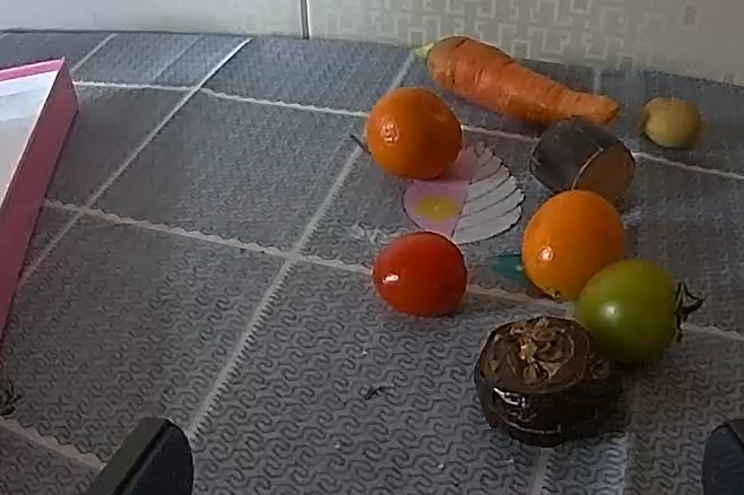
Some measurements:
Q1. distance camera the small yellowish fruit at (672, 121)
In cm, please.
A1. 31.6 centimetres

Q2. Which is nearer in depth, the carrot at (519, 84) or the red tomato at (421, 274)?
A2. the red tomato

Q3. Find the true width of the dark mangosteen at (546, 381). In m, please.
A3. 0.041 metres

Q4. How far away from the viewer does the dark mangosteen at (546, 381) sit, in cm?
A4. 19.2 centimetres

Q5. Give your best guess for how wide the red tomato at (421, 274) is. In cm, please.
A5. 3.2 centimetres

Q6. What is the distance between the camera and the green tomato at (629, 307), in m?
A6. 0.211 metres

